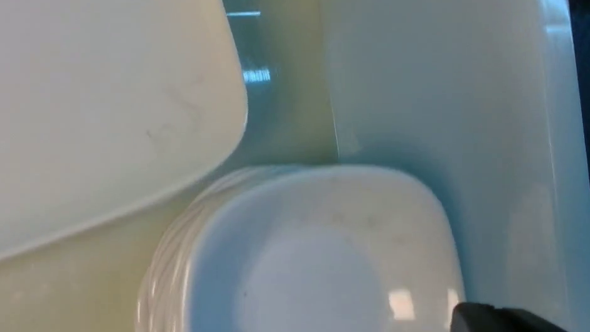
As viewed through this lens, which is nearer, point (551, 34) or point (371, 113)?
point (551, 34)

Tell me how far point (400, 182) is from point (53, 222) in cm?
14.7

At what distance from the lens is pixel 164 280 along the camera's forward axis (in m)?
0.231

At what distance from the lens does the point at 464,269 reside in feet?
0.882

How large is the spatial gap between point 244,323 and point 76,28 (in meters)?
0.143

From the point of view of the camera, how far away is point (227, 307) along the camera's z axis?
223mm

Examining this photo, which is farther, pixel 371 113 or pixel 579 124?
pixel 371 113

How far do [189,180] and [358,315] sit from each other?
0.317 feet

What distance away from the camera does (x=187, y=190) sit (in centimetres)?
25.6

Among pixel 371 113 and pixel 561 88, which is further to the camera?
pixel 371 113

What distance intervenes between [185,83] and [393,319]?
0.467 ft

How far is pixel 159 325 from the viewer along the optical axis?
22.6 cm

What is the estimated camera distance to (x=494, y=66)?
0.229 meters

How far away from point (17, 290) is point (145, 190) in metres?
0.068

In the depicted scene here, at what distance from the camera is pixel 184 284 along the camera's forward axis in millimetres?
208

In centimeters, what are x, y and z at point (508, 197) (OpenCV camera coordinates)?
(8.8, 1.3, 23.7)

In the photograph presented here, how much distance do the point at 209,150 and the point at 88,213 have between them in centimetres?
5.8

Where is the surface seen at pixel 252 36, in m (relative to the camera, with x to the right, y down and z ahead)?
(-0.024, -0.071, 0.315)

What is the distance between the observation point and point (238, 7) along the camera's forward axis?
31.2cm

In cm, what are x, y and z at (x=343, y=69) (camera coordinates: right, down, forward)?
(2.8, -5.5, 32.8)

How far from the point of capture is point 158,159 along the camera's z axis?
24.9cm
